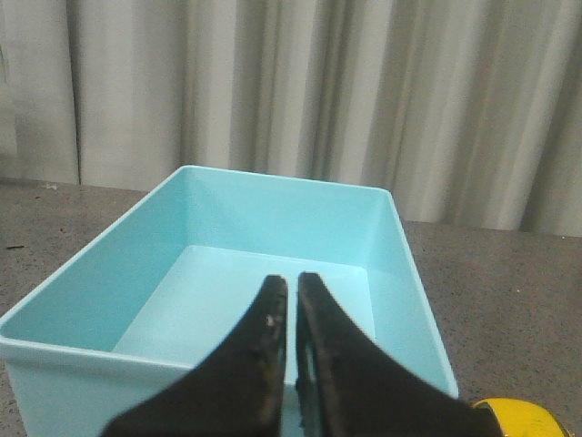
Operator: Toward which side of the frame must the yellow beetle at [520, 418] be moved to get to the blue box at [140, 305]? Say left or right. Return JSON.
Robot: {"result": "left"}
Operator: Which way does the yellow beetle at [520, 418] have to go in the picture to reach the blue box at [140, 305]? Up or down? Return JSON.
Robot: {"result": "up"}
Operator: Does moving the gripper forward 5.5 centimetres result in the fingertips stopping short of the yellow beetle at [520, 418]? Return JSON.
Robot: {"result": true}
